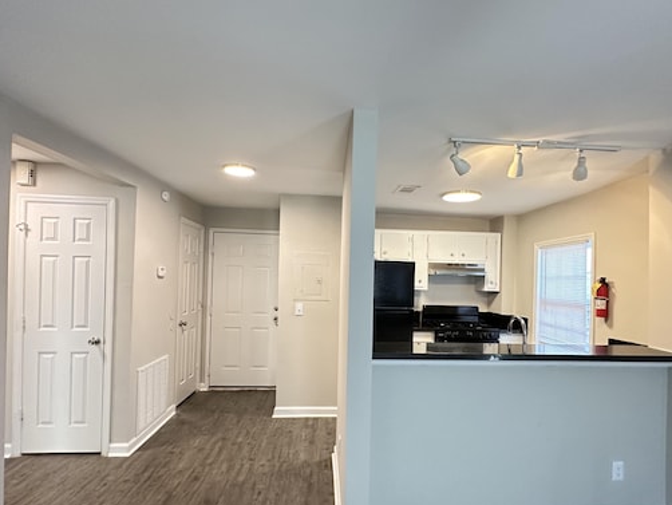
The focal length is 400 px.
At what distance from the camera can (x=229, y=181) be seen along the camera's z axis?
3786mm

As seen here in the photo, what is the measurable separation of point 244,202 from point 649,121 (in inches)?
153

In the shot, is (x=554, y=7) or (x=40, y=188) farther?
(x=40, y=188)

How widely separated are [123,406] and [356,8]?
3.34m

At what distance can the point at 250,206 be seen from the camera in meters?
5.13

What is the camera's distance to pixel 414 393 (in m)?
2.30

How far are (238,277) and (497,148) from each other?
364 centimetres

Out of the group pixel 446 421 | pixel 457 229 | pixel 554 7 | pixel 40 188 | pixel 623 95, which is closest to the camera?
pixel 554 7

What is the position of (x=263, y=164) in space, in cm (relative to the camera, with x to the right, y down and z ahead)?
(-55, -66, 315)

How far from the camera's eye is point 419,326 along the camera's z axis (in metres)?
5.00

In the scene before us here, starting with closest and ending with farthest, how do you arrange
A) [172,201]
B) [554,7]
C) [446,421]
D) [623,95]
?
[554,7]
[623,95]
[446,421]
[172,201]

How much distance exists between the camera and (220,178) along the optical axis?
3701mm

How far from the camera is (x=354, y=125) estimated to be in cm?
210

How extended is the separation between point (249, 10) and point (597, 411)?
9.03 ft

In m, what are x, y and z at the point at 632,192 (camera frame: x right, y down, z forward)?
(2.37, -0.47, 3.15)

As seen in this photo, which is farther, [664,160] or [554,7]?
[664,160]

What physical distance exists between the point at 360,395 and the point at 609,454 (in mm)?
1660

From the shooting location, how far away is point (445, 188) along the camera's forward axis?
3.80 meters

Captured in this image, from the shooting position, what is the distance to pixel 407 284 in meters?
4.24

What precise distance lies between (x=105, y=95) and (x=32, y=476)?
275 cm

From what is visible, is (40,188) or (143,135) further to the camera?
(40,188)

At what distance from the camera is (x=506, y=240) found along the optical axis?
5101mm

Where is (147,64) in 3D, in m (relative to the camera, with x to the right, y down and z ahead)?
(-0.77, -0.76, 1.74)
